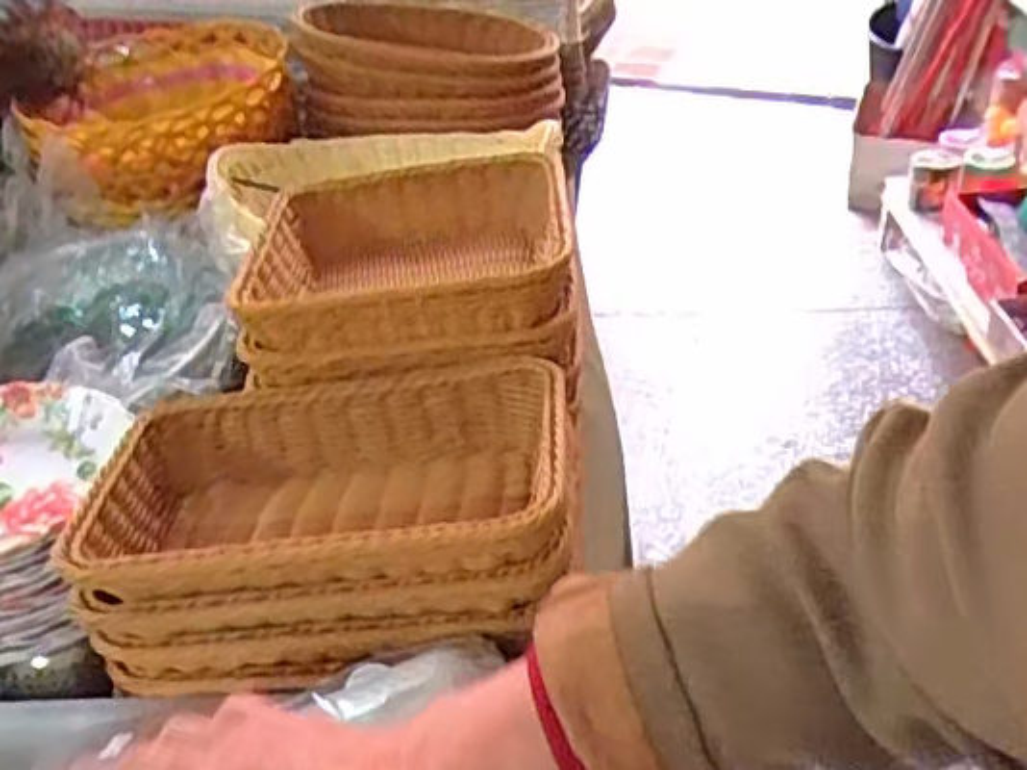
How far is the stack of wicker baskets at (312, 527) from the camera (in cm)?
65.8
